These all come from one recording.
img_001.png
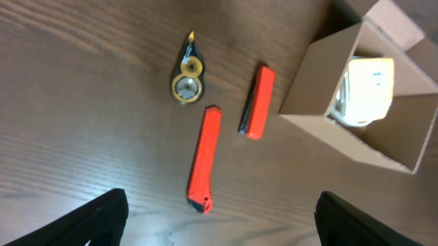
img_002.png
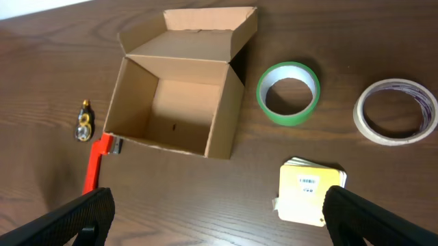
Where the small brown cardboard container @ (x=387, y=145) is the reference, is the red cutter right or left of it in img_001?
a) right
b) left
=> b)
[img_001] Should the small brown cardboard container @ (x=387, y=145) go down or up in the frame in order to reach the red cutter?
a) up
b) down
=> b)
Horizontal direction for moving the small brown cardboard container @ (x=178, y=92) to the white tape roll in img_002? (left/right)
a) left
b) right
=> b)
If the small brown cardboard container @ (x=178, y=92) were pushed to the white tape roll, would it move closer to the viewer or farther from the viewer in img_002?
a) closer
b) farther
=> a)
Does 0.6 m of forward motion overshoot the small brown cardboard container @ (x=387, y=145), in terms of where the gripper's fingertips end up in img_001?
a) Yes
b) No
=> a)
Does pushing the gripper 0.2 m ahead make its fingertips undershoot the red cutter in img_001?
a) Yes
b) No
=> b)
